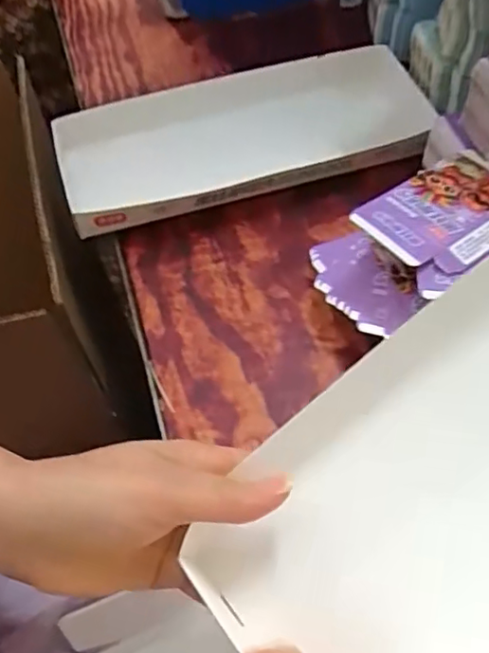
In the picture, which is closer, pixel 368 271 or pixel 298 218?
pixel 368 271

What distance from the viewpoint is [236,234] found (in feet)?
1.787

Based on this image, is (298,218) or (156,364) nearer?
(156,364)

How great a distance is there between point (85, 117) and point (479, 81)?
344 millimetres

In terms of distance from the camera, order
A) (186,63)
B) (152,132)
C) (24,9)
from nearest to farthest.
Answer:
(152,132) → (186,63) → (24,9)

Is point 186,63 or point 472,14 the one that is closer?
point 472,14

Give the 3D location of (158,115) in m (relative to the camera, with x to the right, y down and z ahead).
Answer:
(-0.078, -0.193, 0.605)

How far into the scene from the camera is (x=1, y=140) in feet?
2.546

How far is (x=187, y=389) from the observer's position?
45.8 centimetres

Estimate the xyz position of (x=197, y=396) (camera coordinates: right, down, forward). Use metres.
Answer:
(-0.034, 0.054, 0.452)

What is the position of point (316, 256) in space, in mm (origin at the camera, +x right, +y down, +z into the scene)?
(59, -54, 503)

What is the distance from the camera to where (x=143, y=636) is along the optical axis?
34.3 cm

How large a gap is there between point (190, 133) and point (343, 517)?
43.4 centimetres

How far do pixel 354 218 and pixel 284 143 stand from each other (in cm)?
20.0

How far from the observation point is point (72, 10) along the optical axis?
770 mm

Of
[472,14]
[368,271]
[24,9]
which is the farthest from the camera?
[24,9]

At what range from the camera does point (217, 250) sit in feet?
1.759

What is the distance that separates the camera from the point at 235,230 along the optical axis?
1.794 ft

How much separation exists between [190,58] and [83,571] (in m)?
0.597

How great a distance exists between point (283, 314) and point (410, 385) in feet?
0.738

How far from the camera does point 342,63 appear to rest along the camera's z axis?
631 millimetres

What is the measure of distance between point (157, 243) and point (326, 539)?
1.130 feet

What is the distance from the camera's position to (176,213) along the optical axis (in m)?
0.551
